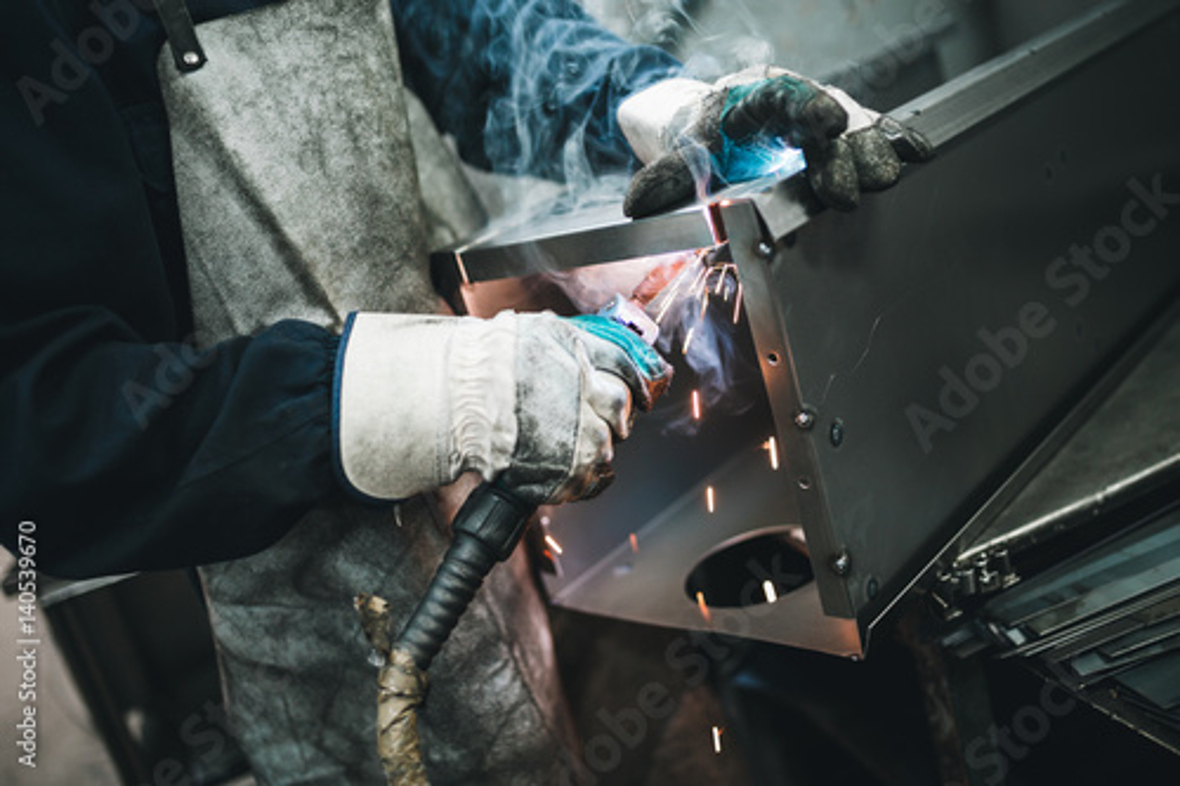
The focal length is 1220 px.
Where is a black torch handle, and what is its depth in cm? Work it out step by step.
Pixel: (466, 567)
Edge pixels: (411, 657), (510, 492)
Apparent span = sqrt((510 - 411)**2 + (657 - 492)**2) = 192 px
Real span ~ 12.5 cm
Distance from the camera = focal length * real span / apparent span = 1220 * 12.5 / 192 = 79.4 cm
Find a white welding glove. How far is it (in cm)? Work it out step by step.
Pixel: (480, 404)
Edge pixels: (336, 402), (643, 402)
Apparent span = 643 - 336 = 307 px
Real span ~ 20.0 cm
Distance from the camera = focal length * real span / apparent span = 1220 * 20.0 / 307 = 79.5 cm
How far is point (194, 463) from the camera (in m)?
0.779
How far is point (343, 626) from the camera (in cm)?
98.2
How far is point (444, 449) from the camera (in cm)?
79.8
